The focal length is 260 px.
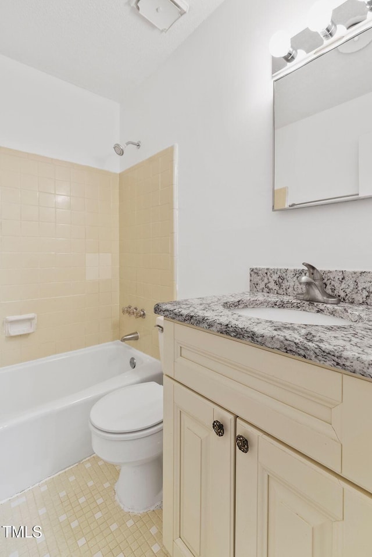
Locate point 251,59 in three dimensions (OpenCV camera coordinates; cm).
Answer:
(30, -101, 122)

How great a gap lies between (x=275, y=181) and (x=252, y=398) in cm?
89

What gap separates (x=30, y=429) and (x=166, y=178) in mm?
1604

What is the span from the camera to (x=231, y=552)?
686 mm

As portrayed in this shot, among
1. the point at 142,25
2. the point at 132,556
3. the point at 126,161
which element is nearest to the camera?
the point at 132,556

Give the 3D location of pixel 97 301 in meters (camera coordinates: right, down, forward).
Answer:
(-0.74, 0.19, 2.21)

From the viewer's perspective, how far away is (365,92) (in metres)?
0.88

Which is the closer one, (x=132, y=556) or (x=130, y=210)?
(x=132, y=556)

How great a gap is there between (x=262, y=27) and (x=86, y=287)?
1912 mm

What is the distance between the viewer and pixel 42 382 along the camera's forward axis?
6.15ft

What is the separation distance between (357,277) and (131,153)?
6.17 feet

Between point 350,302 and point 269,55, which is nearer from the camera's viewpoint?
point 350,302

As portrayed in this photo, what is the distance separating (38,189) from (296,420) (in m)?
2.07

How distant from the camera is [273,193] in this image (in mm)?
1138

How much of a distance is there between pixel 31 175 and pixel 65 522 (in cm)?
198

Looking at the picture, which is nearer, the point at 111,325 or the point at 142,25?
the point at 142,25

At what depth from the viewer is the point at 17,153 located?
5.86ft

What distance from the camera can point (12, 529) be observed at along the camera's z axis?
3.58ft

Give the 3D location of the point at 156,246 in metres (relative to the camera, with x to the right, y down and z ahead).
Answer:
(-0.21, -0.22, 1.86)

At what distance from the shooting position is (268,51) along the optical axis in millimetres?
1154

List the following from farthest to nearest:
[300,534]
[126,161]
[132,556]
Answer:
1. [126,161]
2. [132,556]
3. [300,534]

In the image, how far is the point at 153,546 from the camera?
1032mm

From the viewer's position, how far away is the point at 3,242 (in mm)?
1757
